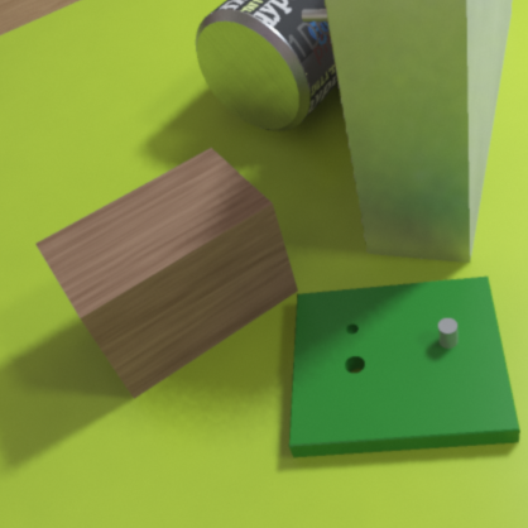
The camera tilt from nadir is 45°.
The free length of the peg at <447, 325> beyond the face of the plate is 1.0 centimetres.
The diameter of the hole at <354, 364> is 0.8 centimetres.
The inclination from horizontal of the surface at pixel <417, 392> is 0°.
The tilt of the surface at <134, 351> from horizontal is 90°.
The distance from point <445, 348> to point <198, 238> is 10.2 centimetres.
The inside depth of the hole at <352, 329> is 0.3 centimetres.
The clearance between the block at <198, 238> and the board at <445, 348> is 0.8 centimetres.
